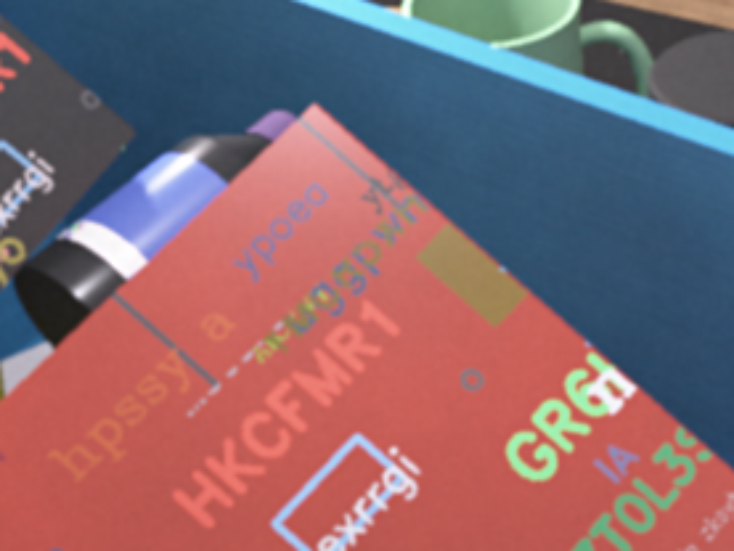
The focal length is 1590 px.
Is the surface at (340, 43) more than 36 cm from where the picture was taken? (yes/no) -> Yes
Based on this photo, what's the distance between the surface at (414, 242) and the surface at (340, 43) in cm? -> 16.0
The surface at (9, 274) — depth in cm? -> 50.6
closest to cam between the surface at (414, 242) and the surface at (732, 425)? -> surface at (414, 242)
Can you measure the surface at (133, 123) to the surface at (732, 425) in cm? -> 29.7
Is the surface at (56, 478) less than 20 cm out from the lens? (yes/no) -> No
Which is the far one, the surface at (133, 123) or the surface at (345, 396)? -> surface at (133, 123)
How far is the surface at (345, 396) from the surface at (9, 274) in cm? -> 13.7
